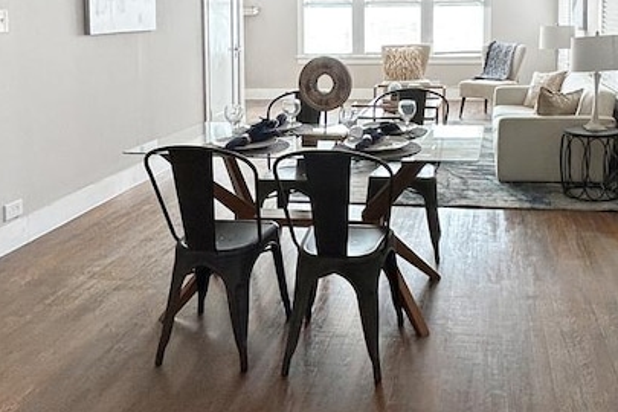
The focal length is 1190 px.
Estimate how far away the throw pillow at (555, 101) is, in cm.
854.7
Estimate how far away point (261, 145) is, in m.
5.033
